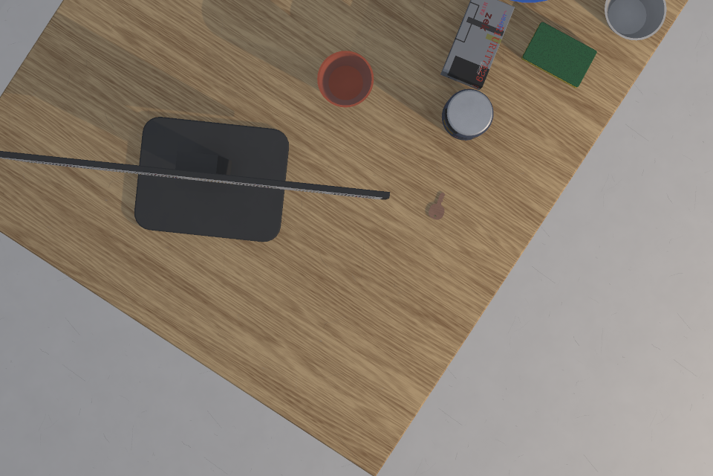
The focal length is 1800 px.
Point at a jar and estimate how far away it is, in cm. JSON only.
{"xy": [467, 114], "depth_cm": 257.3}
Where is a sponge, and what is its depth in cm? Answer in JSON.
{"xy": [558, 55], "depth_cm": 266.4}
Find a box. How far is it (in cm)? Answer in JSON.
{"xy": [477, 42], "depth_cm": 261.6}
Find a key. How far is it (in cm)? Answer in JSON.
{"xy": [437, 208], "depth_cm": 269.0}
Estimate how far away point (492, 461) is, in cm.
347.0
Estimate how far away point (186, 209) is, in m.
2.683
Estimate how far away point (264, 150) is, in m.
2.681
